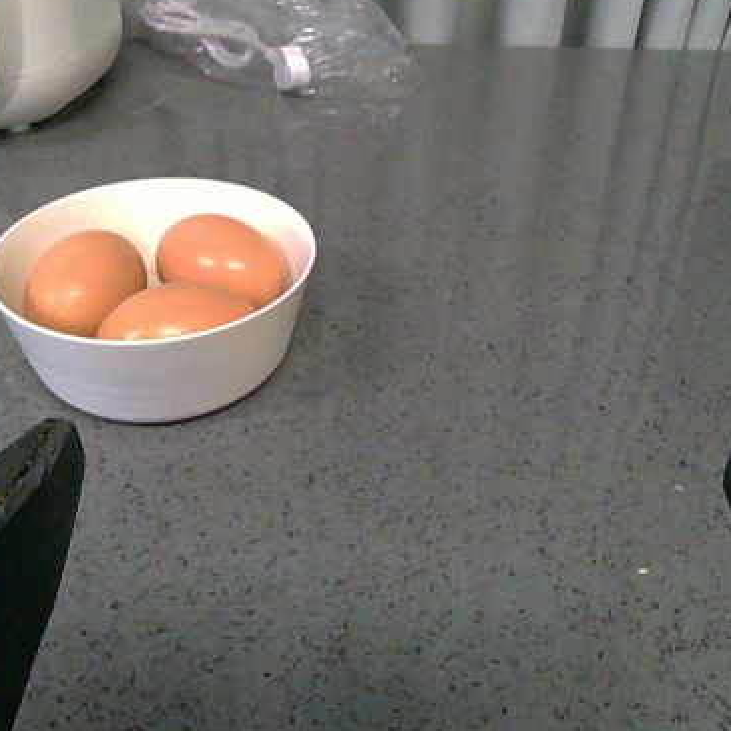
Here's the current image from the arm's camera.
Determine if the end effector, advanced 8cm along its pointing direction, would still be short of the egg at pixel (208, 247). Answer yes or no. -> Yes
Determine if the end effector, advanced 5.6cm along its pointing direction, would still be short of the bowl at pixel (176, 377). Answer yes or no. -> Yes
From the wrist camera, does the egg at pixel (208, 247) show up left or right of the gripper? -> Left
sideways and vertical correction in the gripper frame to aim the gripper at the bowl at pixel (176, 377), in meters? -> 0.057m left; 0.090m down
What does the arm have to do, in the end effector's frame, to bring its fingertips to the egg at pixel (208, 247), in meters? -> 0.054m left; 0.078m down; 0.193m forward
